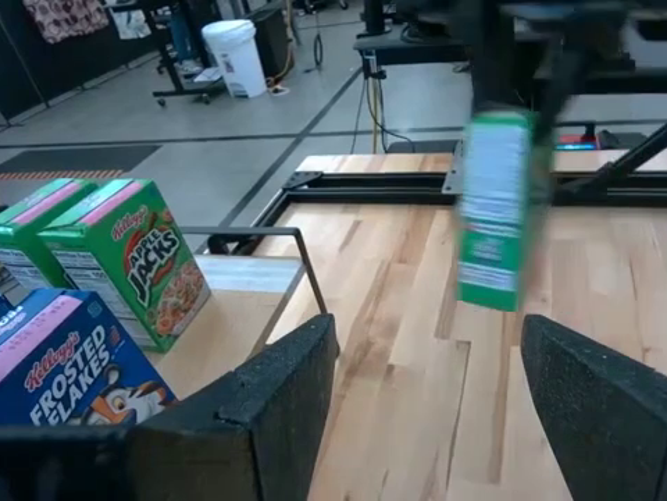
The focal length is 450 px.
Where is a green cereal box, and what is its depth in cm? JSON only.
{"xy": [114, 241], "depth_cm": 31.2}
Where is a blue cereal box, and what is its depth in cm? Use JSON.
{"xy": [53, 369], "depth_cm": 21.4}
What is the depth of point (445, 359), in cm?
49.6
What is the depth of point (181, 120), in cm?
387.8
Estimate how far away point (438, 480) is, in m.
0.39
